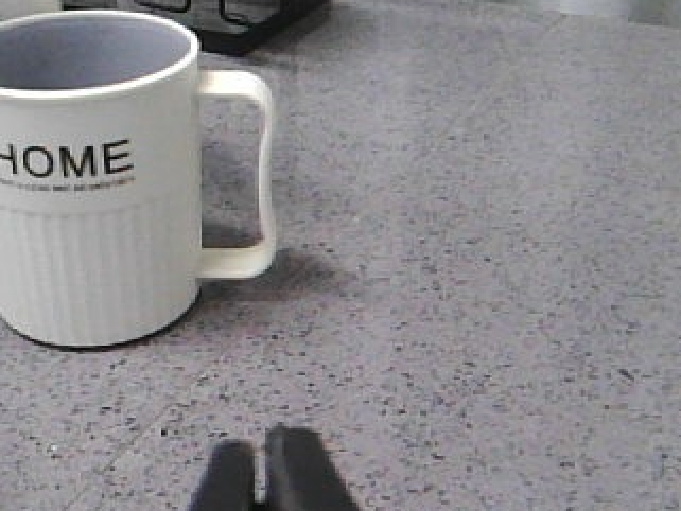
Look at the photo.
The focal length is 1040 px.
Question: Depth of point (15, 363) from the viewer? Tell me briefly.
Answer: Estimated at 349 mm.

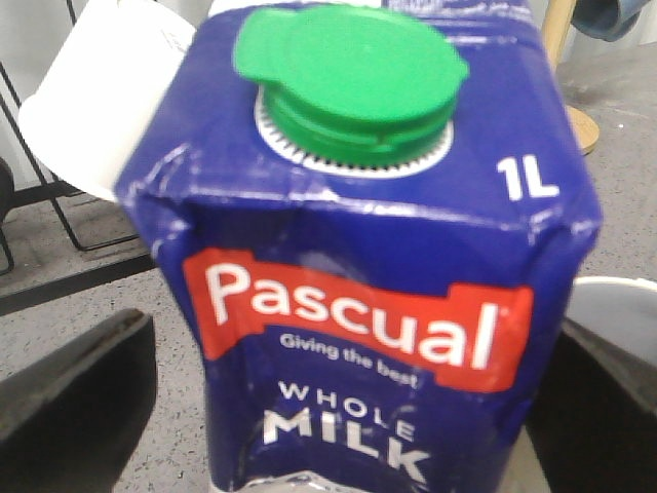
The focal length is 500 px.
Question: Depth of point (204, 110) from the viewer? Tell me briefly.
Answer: Estimated at 81 mm.

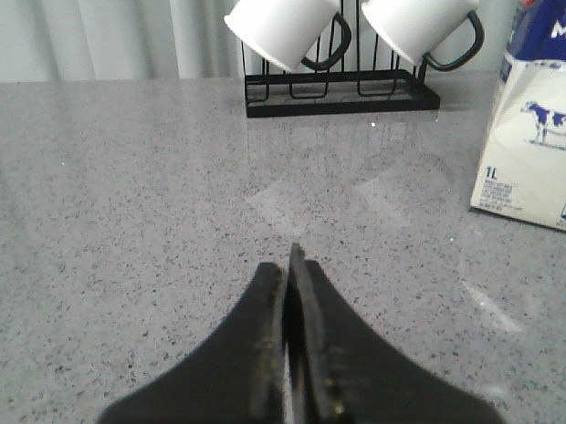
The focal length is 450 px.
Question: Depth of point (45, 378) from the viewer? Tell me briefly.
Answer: Estimated at 218 mm.

